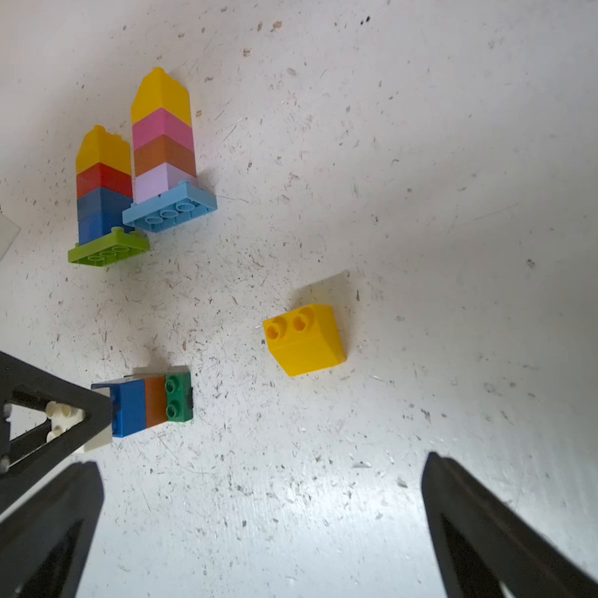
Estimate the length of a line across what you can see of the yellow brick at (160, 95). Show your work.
True span ≈ 4.0 cm
Endpoints: (136, 95), (189, 97)
Span in pixels = √((189 − 136)² + (97 − 95)²) = 53 px
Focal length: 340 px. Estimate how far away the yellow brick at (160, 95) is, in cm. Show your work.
Depth = focal length × true span ÷ span in pixels = 340 × 4.0 ÷ 53 = 25.7 cm
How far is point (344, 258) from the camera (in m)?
0.196
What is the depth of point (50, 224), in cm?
36.3
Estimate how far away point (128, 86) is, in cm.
31.2
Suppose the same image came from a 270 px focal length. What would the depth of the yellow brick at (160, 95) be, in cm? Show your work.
Depth = focal length × true span ÷ span in pixels = 270 × 4.0 ÷ 53 = 20.4 cm
